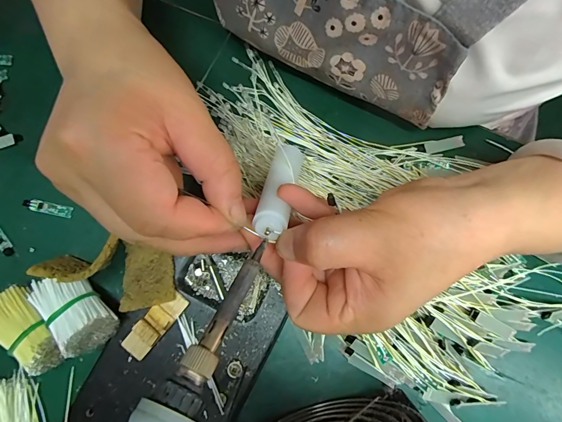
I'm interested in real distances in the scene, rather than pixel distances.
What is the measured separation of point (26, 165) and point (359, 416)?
298mm

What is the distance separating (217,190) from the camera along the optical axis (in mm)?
155

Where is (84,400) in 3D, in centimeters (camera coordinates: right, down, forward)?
(-13.2, 12.8, 24.1)

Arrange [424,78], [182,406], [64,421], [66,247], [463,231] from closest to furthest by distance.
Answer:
1. [182,406]
2. [463,231]
3. [424,78]
4. [64,421]
5. [66,247]

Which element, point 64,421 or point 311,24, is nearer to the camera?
point 311,24

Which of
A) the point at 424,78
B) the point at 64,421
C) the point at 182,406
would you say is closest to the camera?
the point at 182,406

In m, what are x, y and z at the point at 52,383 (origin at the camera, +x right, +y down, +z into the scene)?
(-0.159, 0.120, 0.249)

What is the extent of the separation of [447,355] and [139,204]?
0.206m

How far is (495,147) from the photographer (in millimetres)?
255

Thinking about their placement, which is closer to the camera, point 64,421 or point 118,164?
point 118,164

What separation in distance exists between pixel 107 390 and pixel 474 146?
0.314 meters

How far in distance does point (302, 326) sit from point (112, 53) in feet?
0.488

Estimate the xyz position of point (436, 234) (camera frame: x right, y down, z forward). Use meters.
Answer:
(0.066, 0.010, 0.146)

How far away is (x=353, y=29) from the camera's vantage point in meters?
0.200

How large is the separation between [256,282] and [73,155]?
0.488 feet

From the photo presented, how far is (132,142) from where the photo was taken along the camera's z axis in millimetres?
131

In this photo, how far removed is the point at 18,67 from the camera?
0.985 feet

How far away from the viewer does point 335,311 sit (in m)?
0.164

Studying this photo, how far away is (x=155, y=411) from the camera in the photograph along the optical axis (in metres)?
0.116

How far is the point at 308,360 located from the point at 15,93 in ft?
1.039

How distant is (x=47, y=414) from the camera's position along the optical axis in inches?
9.70

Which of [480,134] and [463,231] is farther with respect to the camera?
[480,134]

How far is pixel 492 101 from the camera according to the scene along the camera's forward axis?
209 millimetres
